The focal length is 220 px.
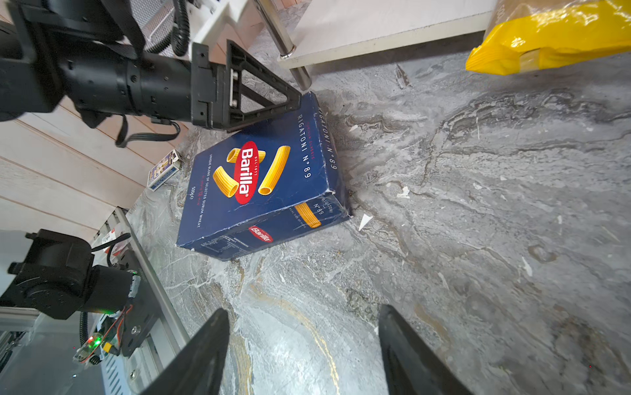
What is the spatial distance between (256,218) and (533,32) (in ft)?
0.807

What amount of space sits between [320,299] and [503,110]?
0.253 m

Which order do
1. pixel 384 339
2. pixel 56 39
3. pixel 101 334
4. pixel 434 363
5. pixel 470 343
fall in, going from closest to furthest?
pixel 434 363, pixel 384 339, pixel 470 343, pixel 56 39, pixel 101 334

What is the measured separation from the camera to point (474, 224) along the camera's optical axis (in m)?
0.187

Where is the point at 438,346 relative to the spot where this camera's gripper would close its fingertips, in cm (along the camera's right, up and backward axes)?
(10.4, -5.6, -7.0)

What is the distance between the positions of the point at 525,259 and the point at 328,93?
0.310m

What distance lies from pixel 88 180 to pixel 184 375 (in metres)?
0.696

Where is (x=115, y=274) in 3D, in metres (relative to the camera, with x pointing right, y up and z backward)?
(-0.291, -0.119, -0.348)

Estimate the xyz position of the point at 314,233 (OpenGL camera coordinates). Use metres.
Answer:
(0.016, -0.044, -0.260)

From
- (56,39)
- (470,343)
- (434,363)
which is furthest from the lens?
(56,39)

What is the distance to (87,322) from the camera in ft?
1.286

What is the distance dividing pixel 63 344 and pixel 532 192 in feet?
2.353

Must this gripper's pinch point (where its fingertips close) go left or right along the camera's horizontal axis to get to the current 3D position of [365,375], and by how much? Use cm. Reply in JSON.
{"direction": "right", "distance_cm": 5.4}

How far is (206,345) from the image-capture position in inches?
2.83

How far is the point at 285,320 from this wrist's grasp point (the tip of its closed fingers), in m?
0.154

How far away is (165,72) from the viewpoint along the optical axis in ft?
0.661

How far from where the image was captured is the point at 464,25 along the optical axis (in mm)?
214

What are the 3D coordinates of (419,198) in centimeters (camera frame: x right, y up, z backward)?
(11.9, -0.5, -21.9)

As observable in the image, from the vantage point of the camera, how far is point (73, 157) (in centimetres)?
51.6

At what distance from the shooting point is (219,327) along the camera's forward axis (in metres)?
0.082

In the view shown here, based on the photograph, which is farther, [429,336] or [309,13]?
[309,13]

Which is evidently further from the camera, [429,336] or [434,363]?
[429,336]

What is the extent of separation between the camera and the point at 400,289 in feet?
0.630

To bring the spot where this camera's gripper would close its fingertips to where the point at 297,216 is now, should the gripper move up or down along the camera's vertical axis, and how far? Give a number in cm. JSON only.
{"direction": "up", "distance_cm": 2.8}

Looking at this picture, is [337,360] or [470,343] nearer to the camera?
[470,343]

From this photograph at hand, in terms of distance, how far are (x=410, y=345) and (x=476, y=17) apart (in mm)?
274

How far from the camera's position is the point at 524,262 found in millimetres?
162
